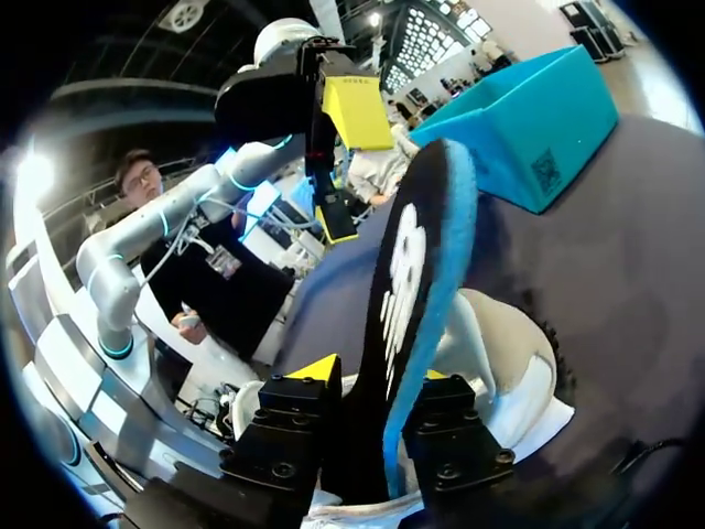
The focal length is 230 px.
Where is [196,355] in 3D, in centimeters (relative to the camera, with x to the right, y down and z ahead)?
(-217.9, 107.2, 221.0)

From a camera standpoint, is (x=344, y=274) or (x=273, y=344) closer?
(x=344, y=274)

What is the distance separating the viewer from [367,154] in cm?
142.5

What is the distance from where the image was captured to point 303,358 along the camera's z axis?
0.442 metres

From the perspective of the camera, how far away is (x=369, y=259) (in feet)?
1.774

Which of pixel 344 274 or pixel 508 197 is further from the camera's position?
pixel 344 274

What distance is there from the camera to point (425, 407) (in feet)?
0.228

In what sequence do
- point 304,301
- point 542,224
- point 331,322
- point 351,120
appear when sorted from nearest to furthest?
1. point 351,120
2. point 542,224
3. point 331,322
4. point 304,301

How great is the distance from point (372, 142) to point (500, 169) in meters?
0.232

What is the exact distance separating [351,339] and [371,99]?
336mm

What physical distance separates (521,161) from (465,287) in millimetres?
161

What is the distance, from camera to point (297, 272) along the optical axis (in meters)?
4.122

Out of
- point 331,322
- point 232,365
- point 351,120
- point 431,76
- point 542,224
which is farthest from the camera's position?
point 431,76

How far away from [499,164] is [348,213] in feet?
0.661

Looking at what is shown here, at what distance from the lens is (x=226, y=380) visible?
93.39 inches

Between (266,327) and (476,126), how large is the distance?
2.762 ft

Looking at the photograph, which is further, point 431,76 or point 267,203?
point 431,76

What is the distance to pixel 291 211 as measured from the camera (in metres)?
4.675

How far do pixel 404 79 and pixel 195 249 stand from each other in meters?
7.961

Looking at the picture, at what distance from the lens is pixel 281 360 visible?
0.526 m

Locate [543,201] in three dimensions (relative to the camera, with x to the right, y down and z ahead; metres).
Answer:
(0.210, -0.083, 0.210)

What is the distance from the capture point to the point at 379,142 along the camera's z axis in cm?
8.6

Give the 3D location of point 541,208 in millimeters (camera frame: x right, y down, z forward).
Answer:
(209, -75, 215)
